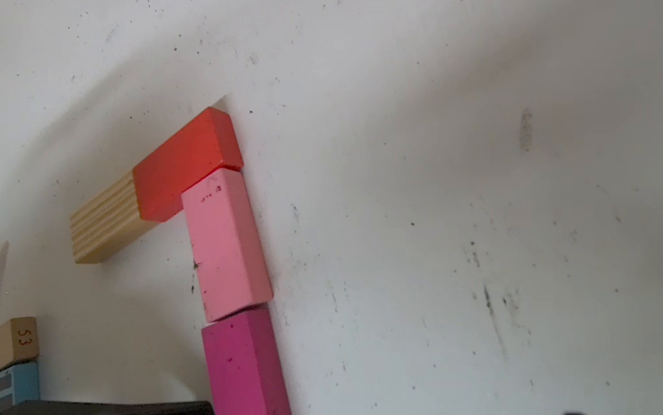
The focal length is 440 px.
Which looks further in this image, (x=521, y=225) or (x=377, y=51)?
(x=377, y=51)

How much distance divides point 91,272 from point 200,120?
12.8cm

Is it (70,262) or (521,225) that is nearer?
(521,225)

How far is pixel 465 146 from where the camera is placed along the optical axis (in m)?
0.172

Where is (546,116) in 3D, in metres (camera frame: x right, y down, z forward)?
(0.079, -0.031, 0.160)

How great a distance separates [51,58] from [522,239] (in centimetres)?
34.4

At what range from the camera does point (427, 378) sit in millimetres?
170

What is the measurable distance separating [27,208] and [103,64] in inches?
4.51

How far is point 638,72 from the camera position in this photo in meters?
0.148

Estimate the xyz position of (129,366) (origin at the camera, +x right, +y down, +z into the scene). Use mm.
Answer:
(-114, 83, 250)

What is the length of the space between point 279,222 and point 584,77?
0.137 m

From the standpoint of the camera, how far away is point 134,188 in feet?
0.780

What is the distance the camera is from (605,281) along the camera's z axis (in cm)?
14.7

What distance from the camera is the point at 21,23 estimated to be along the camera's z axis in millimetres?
352

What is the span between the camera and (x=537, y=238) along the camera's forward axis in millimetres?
157

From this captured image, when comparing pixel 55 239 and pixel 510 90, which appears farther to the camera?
pixel 55 239

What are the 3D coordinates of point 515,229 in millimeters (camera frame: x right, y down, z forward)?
(67, 7, 161)

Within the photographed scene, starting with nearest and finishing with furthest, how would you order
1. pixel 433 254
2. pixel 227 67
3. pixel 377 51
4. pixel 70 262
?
pixel 433 254 → pixel 377 51 → pixel 227 67 → pixel 70 262

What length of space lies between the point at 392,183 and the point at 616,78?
86 millimetres

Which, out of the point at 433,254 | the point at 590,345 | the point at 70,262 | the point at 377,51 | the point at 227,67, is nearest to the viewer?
the point at 590,345

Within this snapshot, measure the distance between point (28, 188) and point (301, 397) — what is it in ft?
0.847

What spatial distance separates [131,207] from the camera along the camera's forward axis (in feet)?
0.780

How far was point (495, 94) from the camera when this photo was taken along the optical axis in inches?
6.67
